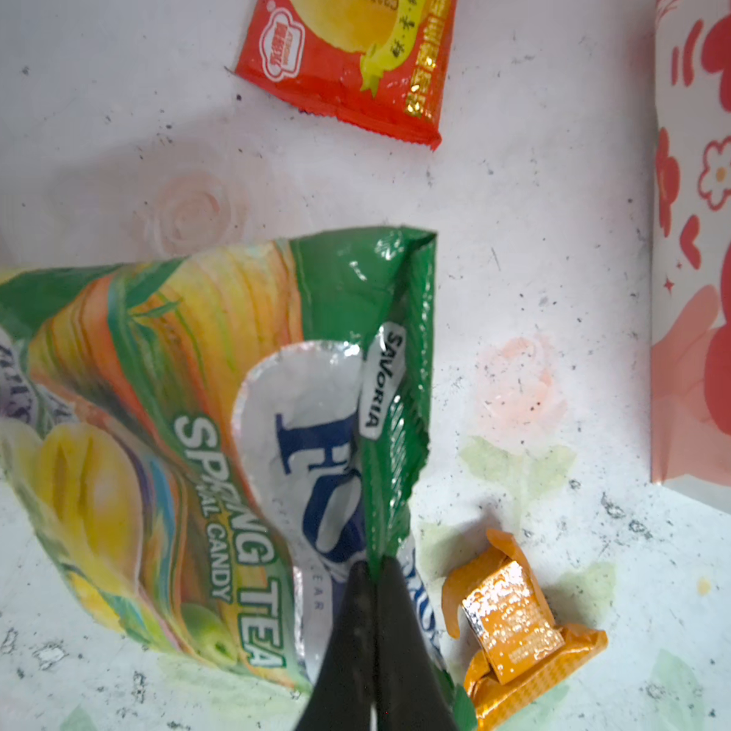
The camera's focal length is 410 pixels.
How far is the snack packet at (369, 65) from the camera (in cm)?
15.9
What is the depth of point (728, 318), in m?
0.132
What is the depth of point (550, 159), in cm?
18.1
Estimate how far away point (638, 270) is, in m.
0.187
